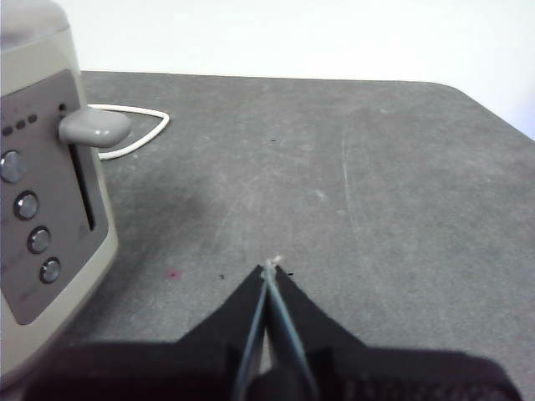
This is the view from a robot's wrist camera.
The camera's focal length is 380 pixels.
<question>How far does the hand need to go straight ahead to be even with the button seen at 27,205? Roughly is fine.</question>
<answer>5 centimeters.</answer>
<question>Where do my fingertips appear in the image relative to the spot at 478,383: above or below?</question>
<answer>Above.</answer>
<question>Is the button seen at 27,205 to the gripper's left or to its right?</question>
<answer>Left.</answer>
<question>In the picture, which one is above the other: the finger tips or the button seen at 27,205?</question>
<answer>The button seen at 27,205.</answer>
